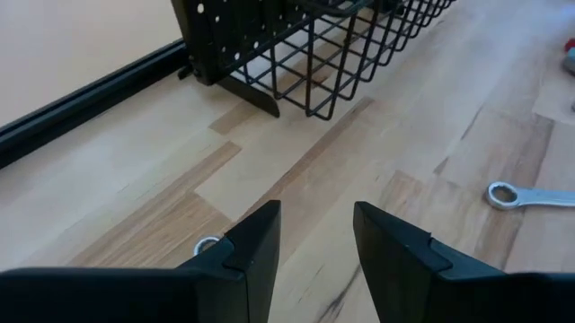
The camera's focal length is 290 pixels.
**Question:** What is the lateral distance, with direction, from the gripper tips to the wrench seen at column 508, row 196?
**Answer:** 0.144 m to the right, more or less.

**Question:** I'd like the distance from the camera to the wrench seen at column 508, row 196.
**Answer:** 0.203 m, roughly.

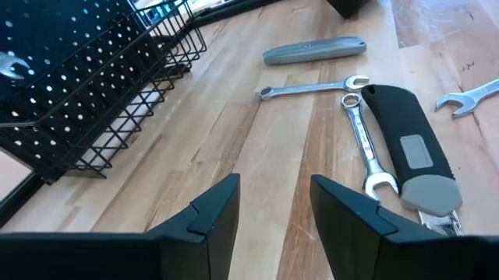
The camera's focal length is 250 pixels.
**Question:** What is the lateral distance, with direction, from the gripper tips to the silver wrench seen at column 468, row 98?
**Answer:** 0.167 m to the right, more or less.

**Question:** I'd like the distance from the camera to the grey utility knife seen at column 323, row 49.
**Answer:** 0.326 m, roughly.

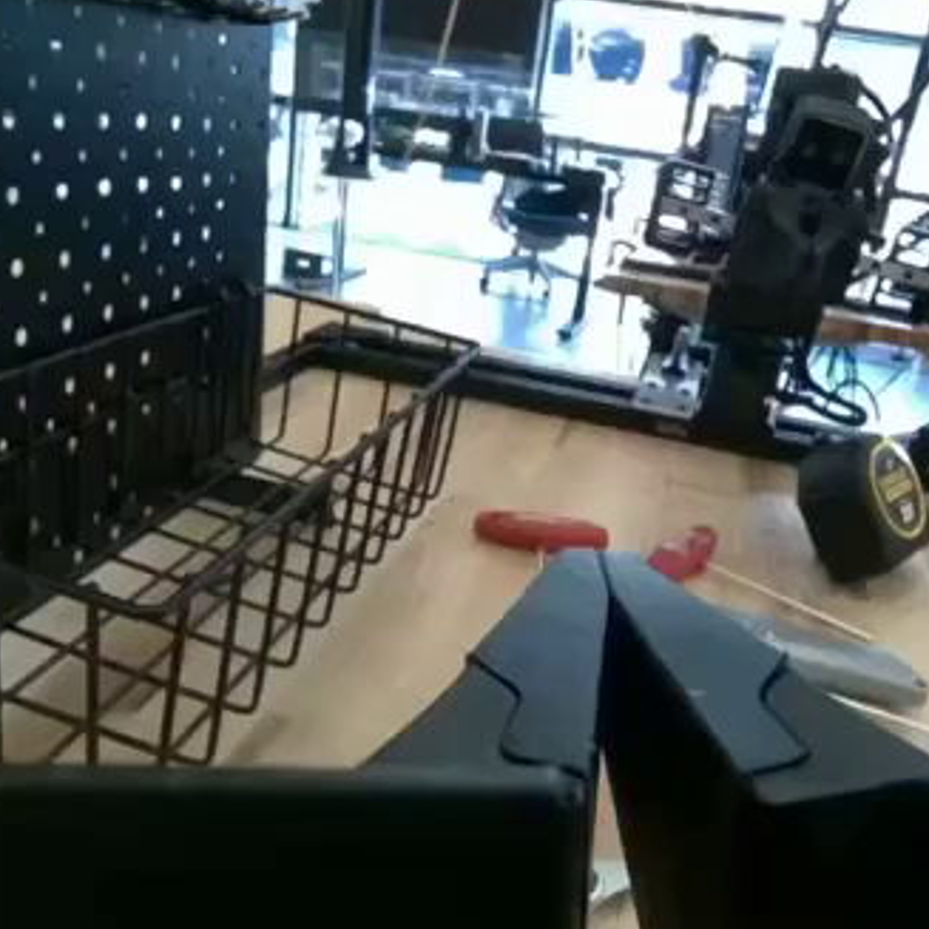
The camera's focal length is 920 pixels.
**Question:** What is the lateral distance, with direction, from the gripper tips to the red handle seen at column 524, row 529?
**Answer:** 0.005 m to the left, more or less.

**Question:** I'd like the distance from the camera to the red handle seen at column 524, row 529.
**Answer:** 0.459 m, roughly.

